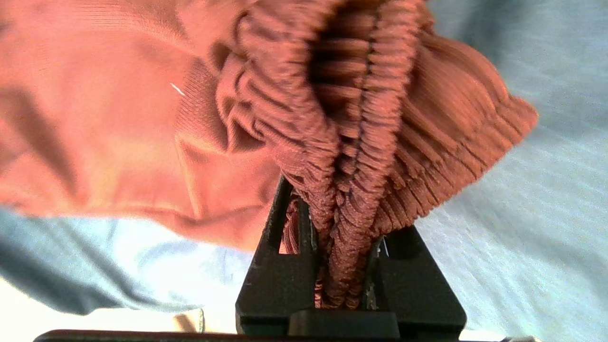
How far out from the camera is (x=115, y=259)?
0.29m

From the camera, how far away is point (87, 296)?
36.1 centimetres

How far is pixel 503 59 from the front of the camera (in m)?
0.11

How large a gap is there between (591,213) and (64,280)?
457mm

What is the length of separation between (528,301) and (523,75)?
0.12 meters

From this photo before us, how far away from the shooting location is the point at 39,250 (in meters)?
0.32

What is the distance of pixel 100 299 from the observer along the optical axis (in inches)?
14.39

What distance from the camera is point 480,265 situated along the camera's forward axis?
5.90 inches

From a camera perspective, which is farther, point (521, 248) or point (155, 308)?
point (155, 308)

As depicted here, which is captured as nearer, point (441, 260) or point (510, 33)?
point (510, 33)

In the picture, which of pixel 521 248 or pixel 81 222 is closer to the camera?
pixel 521 248

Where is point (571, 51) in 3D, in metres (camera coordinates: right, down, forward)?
(0.083, -0.037, 0.094)

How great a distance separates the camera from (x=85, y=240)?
0.28 meters

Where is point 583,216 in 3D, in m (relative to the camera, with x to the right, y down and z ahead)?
(0.110, 0.018, 0.119)

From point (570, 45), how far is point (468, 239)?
0.09 m

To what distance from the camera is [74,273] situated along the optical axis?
32.4 cm

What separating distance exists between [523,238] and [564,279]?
29mm
